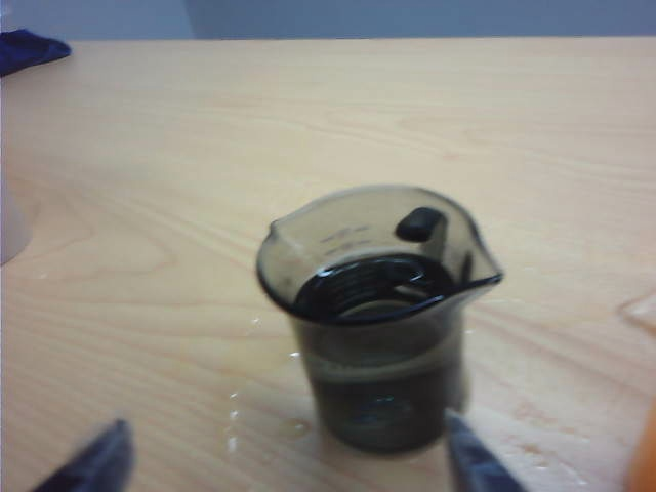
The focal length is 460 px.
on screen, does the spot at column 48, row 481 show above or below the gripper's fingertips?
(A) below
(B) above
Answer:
(A)
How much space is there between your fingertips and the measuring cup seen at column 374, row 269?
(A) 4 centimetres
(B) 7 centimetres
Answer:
(B)
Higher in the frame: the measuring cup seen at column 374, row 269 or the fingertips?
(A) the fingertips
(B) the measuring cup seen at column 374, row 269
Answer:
(B)
